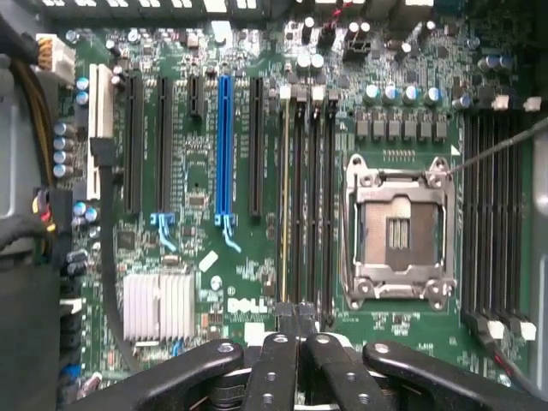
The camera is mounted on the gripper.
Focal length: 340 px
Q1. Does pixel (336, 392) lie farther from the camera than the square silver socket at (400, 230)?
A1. No.

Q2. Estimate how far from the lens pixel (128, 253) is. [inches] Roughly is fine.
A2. About 9 in.

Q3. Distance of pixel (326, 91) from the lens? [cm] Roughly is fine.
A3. About 22 cm.

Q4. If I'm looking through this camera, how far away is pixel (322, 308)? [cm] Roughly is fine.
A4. About 22 cm.

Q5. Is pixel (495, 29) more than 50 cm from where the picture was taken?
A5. No.

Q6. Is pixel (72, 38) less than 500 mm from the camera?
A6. Yes.

